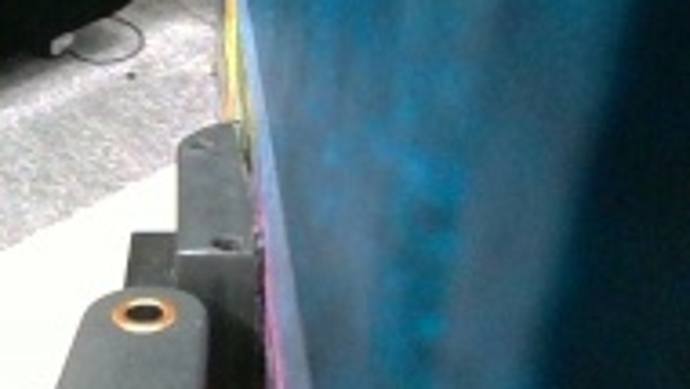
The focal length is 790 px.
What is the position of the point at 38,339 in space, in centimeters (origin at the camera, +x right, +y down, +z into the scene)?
(-17.4, 8.3, 42.9)

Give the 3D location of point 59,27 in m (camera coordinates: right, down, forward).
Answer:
(-0.595, -0.349, 1.555)

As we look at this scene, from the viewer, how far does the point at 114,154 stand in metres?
1.467

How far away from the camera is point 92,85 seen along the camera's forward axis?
1.636 m

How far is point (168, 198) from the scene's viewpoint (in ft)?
1.722

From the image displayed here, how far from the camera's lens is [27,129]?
59.35 inches

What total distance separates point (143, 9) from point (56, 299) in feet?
5.097

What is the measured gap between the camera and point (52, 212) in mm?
1335

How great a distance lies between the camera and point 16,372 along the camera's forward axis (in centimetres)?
41.2

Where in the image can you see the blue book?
(546, 139)

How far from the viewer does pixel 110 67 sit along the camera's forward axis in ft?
5.571

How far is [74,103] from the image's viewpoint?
158.7cm
